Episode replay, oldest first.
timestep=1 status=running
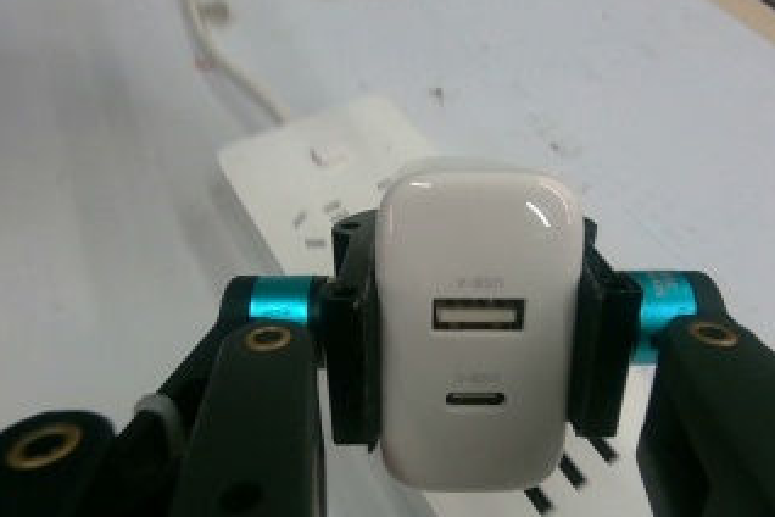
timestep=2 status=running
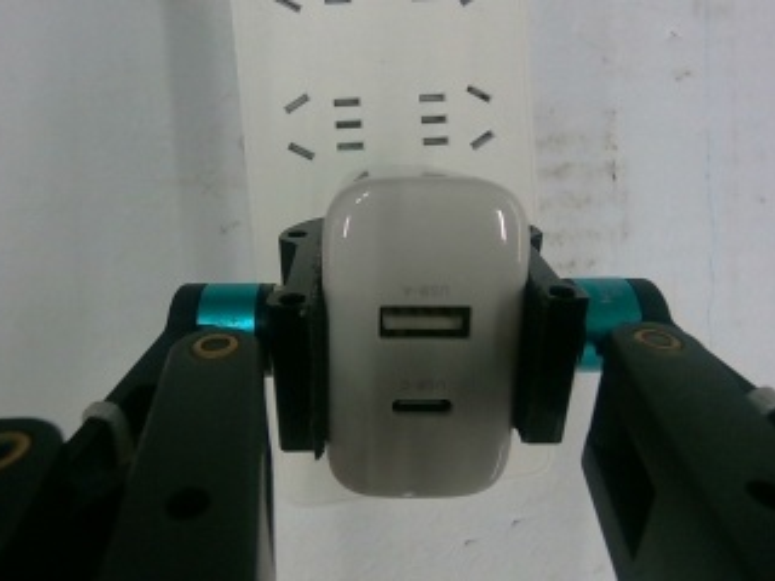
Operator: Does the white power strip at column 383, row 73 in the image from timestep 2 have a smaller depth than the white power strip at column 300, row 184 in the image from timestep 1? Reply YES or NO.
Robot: YES.
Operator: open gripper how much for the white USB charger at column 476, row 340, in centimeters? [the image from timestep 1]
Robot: Approximately 3.3 centimetres.
